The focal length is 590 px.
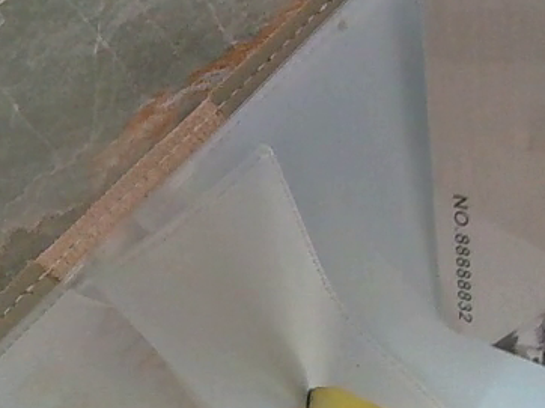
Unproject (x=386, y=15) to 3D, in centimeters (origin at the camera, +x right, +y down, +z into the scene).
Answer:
(2.0, -3.4, 10.5)

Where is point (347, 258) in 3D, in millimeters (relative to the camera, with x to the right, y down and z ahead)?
(14, 10, 111)

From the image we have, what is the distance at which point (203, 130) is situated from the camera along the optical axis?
0.355 feet

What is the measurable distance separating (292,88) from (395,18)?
0.073ft

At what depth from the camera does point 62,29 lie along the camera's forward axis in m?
0.105

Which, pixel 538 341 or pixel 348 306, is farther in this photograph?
pixel 348 306

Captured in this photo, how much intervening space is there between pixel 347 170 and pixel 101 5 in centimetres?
5.2

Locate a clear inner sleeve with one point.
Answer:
(232, 280)

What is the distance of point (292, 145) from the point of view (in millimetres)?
108

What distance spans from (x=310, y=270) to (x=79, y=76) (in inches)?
2.15

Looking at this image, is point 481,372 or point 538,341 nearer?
point 538,341

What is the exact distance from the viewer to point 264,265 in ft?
0.361

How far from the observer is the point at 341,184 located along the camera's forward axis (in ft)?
0.358

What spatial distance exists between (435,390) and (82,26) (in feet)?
0.320

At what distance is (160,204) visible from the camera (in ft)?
0.355

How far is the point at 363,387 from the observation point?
118 millimetres

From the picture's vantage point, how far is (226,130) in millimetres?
108
